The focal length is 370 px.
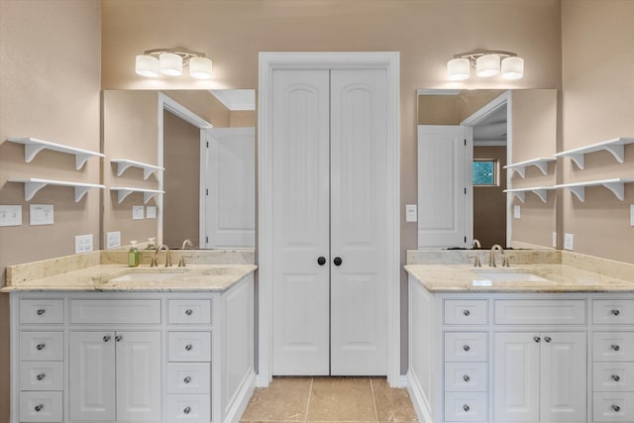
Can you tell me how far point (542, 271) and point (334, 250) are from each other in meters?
1.38

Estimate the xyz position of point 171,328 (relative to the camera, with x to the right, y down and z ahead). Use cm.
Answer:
(-76, 61, 192)

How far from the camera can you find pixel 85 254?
8.16ft

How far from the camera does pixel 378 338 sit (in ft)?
8.98

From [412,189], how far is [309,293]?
108cm

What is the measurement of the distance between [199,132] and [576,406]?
2.83m

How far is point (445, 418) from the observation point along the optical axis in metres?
1.93

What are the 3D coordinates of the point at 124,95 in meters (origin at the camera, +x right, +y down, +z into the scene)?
(-1.41, -0.85, 2.69)

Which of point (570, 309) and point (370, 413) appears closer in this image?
point (570, 309)

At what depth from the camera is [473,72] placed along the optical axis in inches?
105

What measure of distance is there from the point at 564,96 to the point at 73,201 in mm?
3423

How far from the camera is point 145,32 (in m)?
2.69

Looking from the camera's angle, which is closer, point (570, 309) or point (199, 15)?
point (570, 309)

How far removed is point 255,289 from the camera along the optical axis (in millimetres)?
2682

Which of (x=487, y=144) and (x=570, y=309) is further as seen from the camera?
(x=487, y=144)

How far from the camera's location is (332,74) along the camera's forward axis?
2.77 meters

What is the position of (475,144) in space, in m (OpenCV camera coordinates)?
(1.14, -0.48, 2.64)

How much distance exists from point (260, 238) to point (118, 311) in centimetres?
103

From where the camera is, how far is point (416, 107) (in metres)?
2.65

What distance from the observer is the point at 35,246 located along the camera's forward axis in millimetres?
2102

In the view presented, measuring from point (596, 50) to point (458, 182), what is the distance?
1.14m
